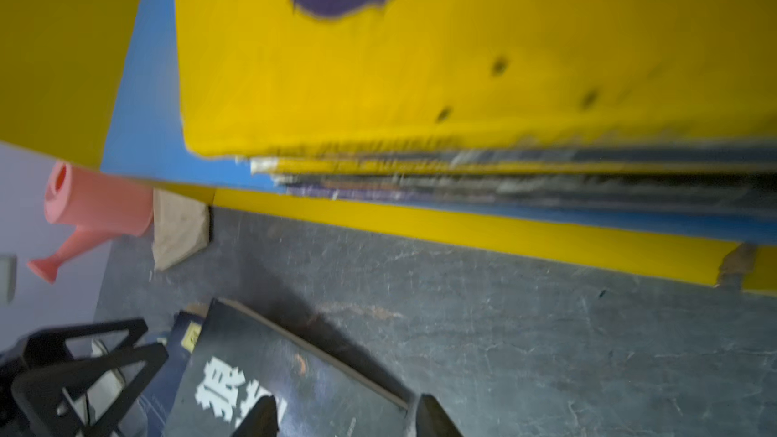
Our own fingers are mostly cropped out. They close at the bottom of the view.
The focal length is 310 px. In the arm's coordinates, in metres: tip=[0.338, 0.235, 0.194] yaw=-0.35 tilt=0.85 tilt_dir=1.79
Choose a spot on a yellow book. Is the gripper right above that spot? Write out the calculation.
Yellow book: pixel (327, 63)
Where the gripper would land: (460, 347)
Offset right in the picture ≈ 0.016 m, ignoring height (the point only appears left of the landing spot because of the viewpoint)
Offset up in the picture ≈ 0.086 m
Picture right, in the arm's axes = (cos(yaw), sin(yaw)) = (cos(-0.35), sin(-0.35)) = (0.939, -0.343)
Picture up, in the arm's axes = (-sin(yaw), cos(yaw)) = (0.343, 0.939)
Move = offset right × picture right + offset up × picture up = 0.016 × (0.939, -0.343) + 0.086 × (0.343, 0.939) = (0.045, 0.075) m
New position = tip + move = (0.338, 0.235) + (0.045, 0.075) = (0.383, 0.310) m
Length of the move = √(0.045² + 0.075²) = 0.087 m
Lined up (within 0.02 m)? 0.087 ≥ 0.02, so no
